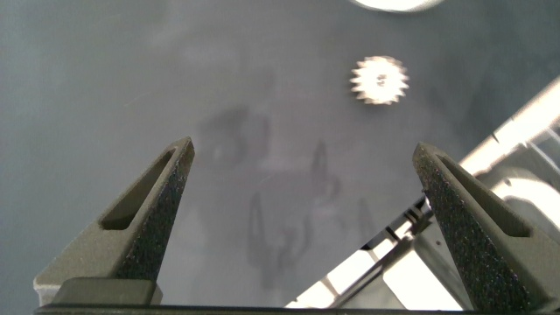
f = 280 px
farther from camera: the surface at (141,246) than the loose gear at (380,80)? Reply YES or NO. NO
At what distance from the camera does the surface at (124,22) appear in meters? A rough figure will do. The surface at (124,22) sits about 0.23m away.
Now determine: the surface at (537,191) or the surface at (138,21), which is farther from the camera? My answer is the surface at (537,191).
